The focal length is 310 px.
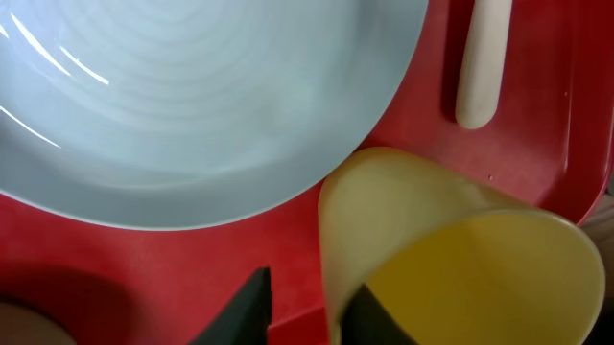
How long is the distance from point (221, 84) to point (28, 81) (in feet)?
0.222

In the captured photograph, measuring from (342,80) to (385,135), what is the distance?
37 millimetres

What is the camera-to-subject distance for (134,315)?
161 millimetres

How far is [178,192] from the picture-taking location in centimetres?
13.6

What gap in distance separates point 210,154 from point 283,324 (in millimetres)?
112

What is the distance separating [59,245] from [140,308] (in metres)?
0.050

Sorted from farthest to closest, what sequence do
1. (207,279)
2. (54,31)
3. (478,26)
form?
(207,279), (478,26), (54,31)

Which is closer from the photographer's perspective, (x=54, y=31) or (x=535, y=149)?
(x=54, y=31)

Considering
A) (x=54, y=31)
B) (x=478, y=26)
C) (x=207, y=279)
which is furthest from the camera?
(x=207, y=279)

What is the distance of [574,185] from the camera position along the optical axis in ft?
0.591

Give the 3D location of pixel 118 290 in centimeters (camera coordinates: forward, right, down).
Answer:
(15.3, -9.4, 5.8)

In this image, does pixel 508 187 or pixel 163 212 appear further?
pixel 508 187

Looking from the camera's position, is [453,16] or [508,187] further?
[508,187]

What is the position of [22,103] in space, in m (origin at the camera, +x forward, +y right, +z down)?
(0.113, -0.105, -0.026)

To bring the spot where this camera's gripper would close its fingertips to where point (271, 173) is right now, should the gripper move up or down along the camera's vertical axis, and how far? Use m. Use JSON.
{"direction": "up", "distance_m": 0.034}

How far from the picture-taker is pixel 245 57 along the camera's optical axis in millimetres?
124

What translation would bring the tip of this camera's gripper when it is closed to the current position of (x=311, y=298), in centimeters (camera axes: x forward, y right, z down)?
(8.5, 0.3, 3.9)

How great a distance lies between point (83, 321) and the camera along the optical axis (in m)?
0.155

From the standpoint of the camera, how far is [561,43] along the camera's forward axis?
152mm

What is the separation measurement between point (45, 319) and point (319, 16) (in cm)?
18.9

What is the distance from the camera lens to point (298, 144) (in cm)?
13.7

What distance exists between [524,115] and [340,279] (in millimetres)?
143

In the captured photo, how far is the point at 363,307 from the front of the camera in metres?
0.068

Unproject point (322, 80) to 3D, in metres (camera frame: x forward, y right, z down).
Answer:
(0.132, 0.007, -0.040)

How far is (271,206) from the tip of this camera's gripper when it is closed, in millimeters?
42

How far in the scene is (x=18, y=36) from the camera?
4.20 inches

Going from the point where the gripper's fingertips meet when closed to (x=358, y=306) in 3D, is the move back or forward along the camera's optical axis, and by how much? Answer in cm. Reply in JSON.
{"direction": "back", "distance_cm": 2.7}
